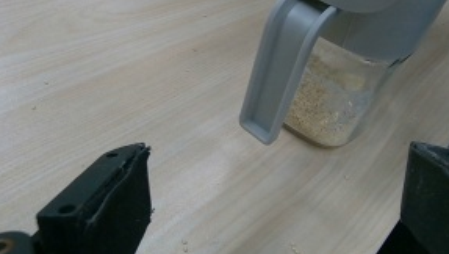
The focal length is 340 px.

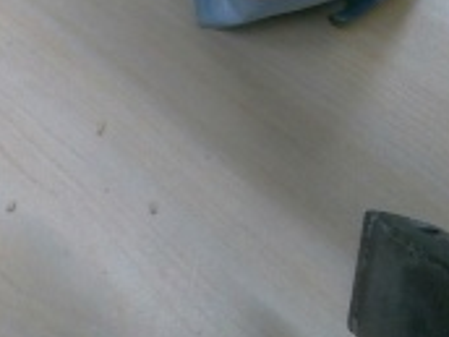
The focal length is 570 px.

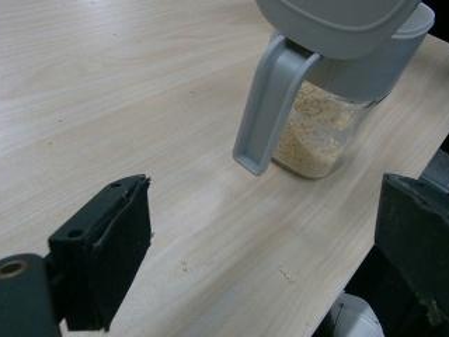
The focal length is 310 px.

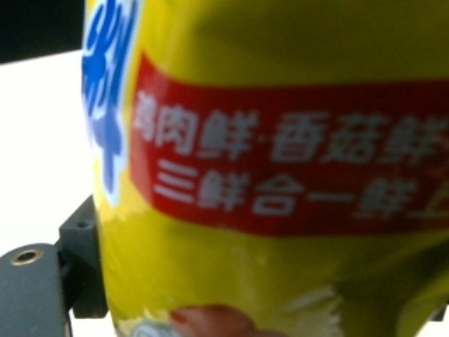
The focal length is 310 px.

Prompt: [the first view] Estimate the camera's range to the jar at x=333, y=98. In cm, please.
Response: 17.7 cm

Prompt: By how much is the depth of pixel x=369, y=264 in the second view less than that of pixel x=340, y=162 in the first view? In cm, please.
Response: 10.2 cm

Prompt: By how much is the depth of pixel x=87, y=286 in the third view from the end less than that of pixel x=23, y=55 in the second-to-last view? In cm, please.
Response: 13.3 cm

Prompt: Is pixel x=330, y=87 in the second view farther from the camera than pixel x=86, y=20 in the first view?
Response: no

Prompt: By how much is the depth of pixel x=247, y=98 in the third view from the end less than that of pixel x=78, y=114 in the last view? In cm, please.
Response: 16.3 cm

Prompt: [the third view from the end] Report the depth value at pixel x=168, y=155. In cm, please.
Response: 14.1 cm

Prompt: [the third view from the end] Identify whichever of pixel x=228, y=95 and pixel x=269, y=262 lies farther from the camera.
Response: pixel x=228, y=95

